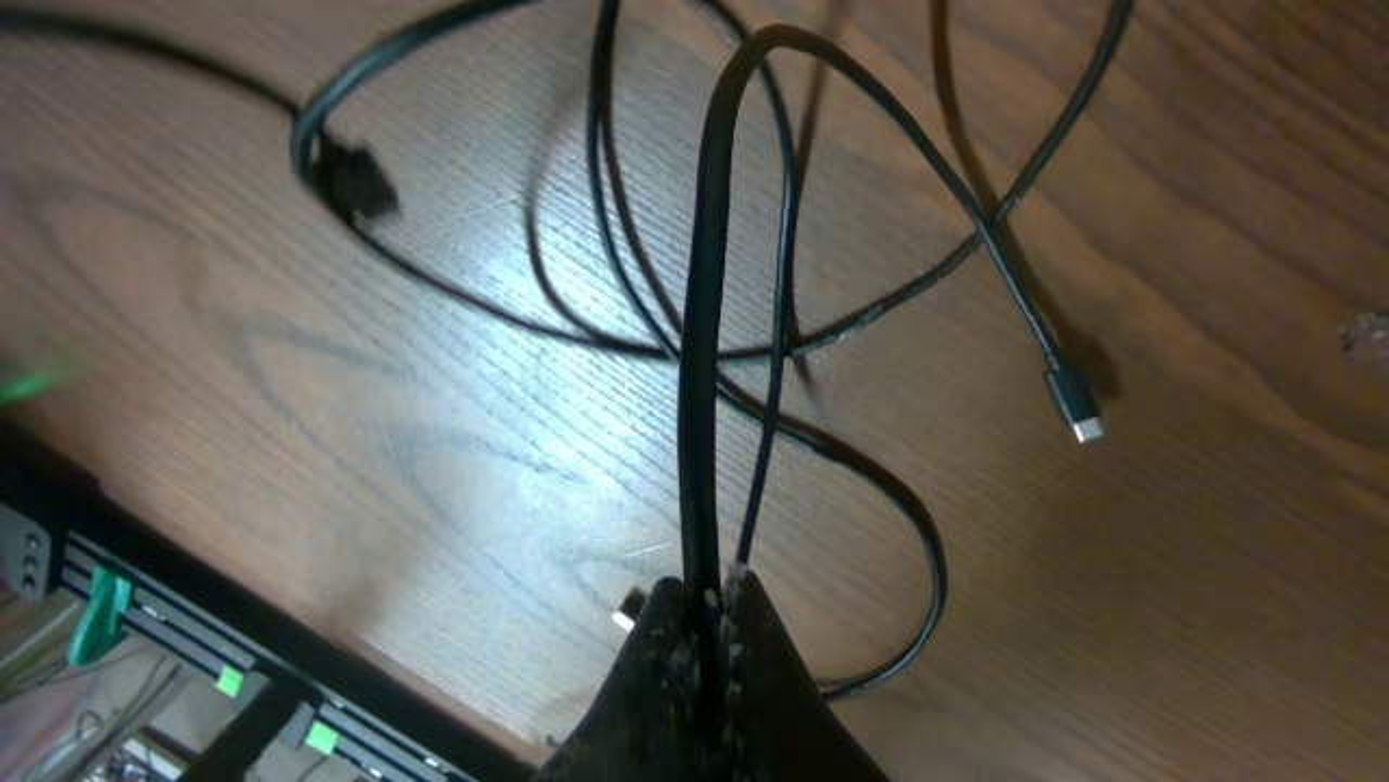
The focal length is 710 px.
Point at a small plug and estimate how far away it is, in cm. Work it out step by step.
Pixel: (1068, 383)
Edge pixels: (1055, 358), (1092, 439)
Size in pixels = √((1092 − 1055)² + (439 − 358)²) = 89 px
Actual size ≈ 3.4 cm
Distance = focal length × actual size ÷ size in pixels = 710 × 3.4 ÷ 89 = 27.1 cm
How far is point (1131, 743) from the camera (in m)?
0.318
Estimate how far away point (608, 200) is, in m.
0.268
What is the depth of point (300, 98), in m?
0.280
